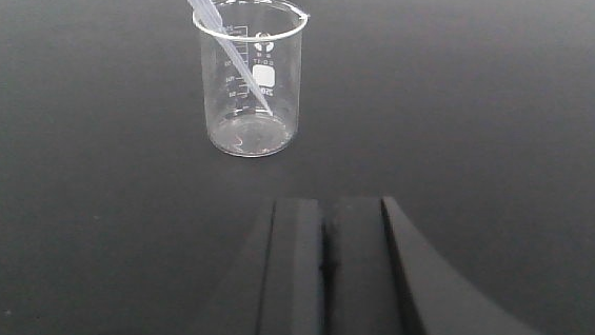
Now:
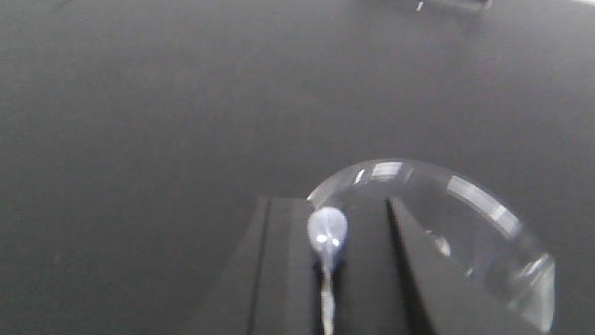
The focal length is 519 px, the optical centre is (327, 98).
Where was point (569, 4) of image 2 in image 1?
out of view
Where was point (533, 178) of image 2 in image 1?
[334, 44]
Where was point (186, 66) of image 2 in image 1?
[90, 31]
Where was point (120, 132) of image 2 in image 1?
[60, 67]
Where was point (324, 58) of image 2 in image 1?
[189, 12]
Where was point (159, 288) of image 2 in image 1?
[121, 120]
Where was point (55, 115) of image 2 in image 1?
[8, 67]
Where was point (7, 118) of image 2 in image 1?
out of view
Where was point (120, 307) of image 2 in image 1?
[101, 130]
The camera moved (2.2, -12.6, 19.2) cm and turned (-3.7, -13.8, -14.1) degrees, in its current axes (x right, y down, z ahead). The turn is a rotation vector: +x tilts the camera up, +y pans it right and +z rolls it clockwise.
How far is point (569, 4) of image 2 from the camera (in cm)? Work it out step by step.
Match in image 1: out of view, so can't triangulate
Depth by eye ~ 58.8 cm
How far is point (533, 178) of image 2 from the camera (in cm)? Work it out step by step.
Match in image 1: (334, 44)
Lens distortion: small
Corrected for the turn = (334, 44) rotated by (3.7, 13.8, 14.1) degrees = (479, 27)
Shift in y = 27 - 178 = -151 px
Pixels from centre = 27 - 98 = -71 px
Depth = (focal length * move down - pixels from centre * move ahead) / shift = (519 * (-12.6) - (-71) * 19.2) / (-151) = (-6539.4 - (-1363.2)) / (-151) = -5176.2 / (-151) = 34.3 cm
